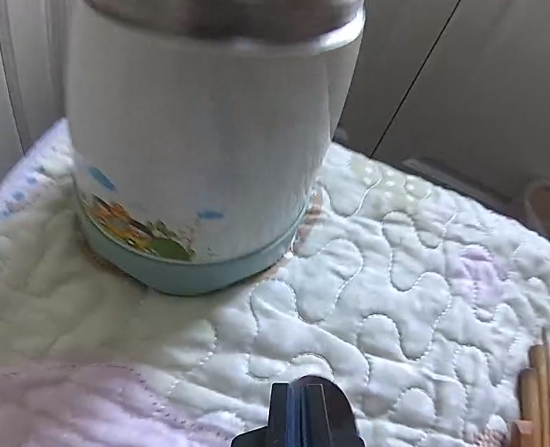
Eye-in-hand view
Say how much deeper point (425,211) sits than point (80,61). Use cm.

12 centimetres

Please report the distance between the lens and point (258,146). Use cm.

12 centimetres

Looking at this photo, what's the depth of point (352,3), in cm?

11 centimetres

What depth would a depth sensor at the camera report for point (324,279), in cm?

19 centimetres

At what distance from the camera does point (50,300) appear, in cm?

16 centimetres

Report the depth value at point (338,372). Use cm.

17 centimetres

